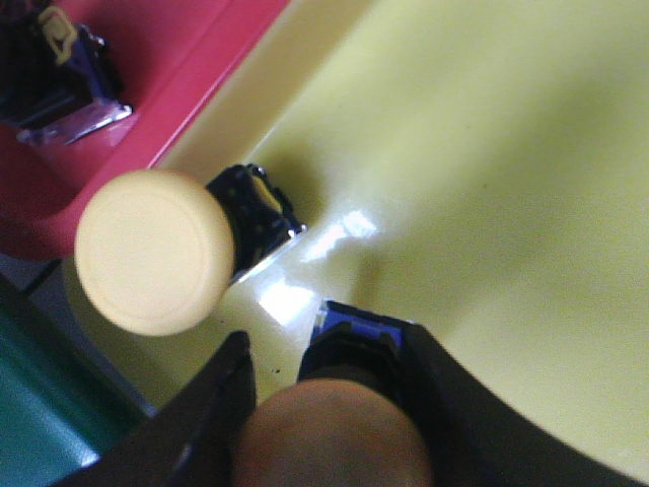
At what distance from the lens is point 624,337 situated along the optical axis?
16.8 cm

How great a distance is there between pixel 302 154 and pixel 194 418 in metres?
0.118

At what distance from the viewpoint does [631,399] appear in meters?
0.169

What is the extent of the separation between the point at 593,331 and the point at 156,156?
15.7 centimetres

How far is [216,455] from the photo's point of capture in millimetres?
77

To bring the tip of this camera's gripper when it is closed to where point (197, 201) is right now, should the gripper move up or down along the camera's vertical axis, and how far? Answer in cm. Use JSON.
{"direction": "up", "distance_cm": 3.9}

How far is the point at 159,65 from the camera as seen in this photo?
0.185 metres

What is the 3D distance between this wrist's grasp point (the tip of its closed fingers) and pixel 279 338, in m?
0.072

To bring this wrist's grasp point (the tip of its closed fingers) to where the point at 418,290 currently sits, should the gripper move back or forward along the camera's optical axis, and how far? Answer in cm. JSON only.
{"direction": "forward", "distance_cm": 6.1}

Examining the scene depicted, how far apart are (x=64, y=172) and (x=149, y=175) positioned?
0.346 feet

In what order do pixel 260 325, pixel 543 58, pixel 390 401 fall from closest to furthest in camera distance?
pixel 390 401 < pixel 543 58 < pixel 260 325

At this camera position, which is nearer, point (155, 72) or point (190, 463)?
point (190, 463)

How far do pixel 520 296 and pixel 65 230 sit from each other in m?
0.156

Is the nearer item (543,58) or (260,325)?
(543,58)

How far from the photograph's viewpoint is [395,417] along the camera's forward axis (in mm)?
89

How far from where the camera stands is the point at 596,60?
164 millimetres

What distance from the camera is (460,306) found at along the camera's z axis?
17.6cm

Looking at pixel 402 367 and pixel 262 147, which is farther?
pixel 262 147

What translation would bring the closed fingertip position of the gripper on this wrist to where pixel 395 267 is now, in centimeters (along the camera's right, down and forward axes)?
(2.4, -1.9, 6.1)

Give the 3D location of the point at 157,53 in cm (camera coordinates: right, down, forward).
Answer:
(-6.3, -6.6, 18.5)

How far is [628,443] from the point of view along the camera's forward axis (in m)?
0.169

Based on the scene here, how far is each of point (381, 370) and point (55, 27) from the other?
0.141 m

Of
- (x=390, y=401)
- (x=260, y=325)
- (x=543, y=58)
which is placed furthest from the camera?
(x=260, y=325)

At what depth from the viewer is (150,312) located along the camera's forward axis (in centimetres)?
11.3

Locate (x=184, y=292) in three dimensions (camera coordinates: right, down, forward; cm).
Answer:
(-3.2, 1.3, 11.1)

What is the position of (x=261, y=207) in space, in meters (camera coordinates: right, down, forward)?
(-0.020, -0.008, 0.146)

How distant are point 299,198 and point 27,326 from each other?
3.66 inches
